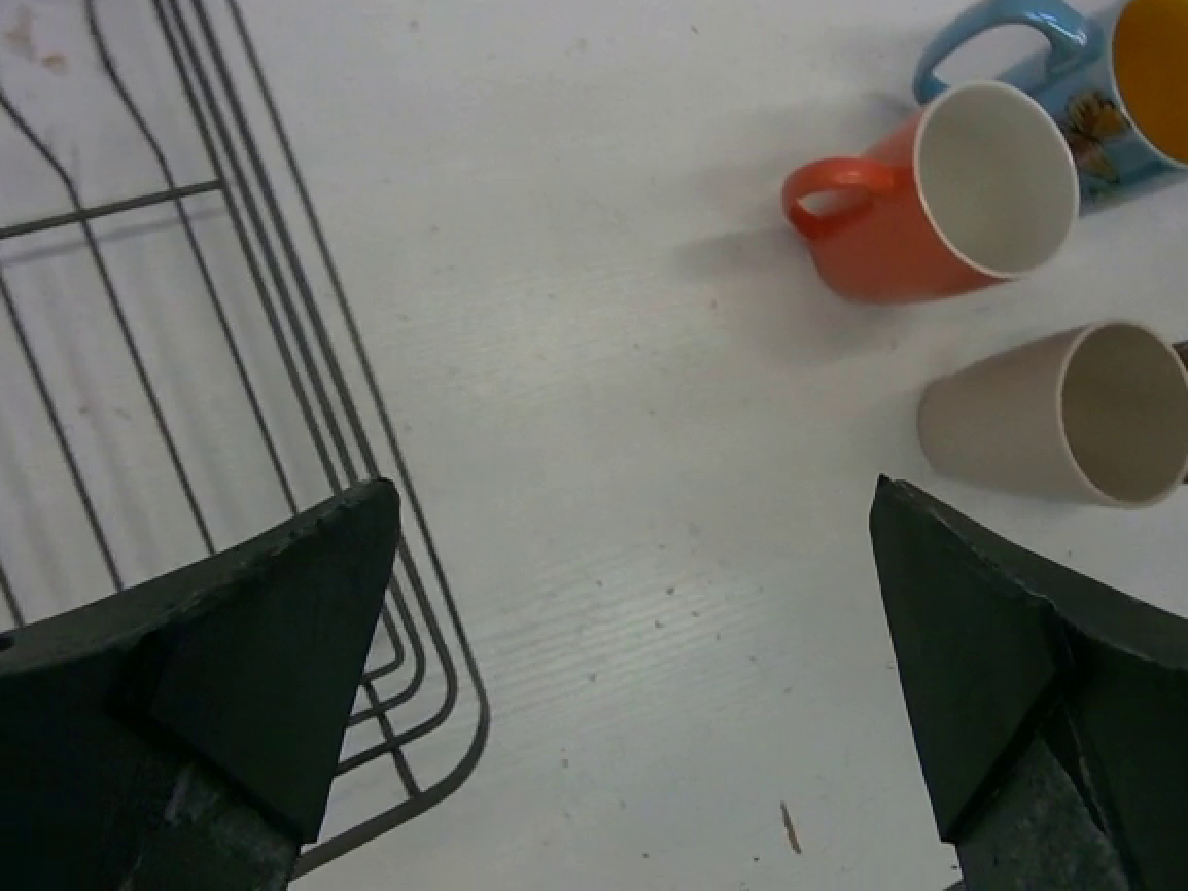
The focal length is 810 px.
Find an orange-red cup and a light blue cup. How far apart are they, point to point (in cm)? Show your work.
Orange-red cup: at (962, 202), depth ≈ 37.6 cm
Light blue cup: at (1141, 83), depth ≈ 38.5 cm
Offset across the image ≈ 11.0 cm
Depth offset = 38.5 - 37.6 = 0.9 cm
Distance = sqrt(offset across the image^2 + depth offset^2) = sqrt(11.0^2 + 0.9^2) = 11.0 cm
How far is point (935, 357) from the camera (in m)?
0.422
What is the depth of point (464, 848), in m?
0.322
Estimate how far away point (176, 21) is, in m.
0.314
